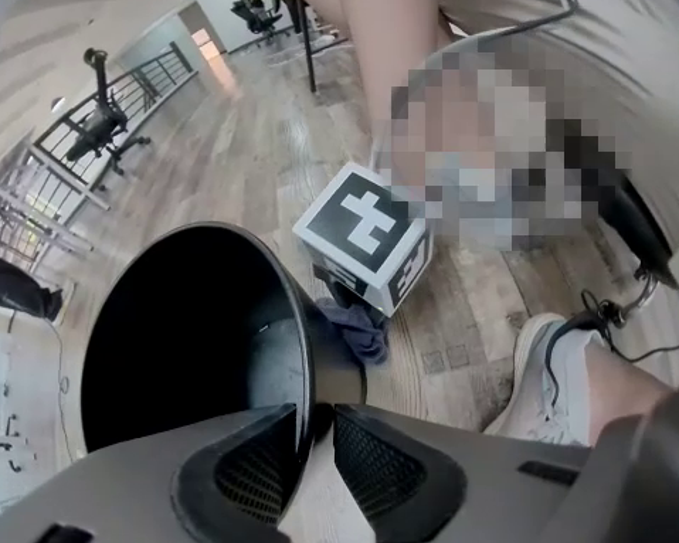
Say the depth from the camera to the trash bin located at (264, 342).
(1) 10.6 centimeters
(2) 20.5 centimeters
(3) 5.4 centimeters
2
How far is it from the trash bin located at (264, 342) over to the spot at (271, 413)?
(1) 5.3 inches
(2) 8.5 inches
1
